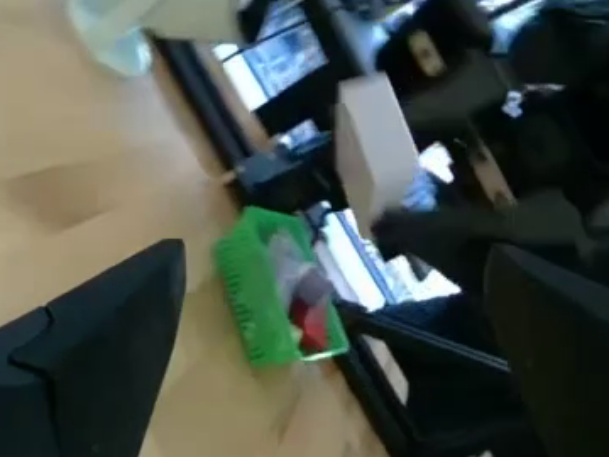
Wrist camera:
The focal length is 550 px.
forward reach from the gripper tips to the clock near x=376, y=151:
2.5 inches
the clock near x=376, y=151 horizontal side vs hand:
right
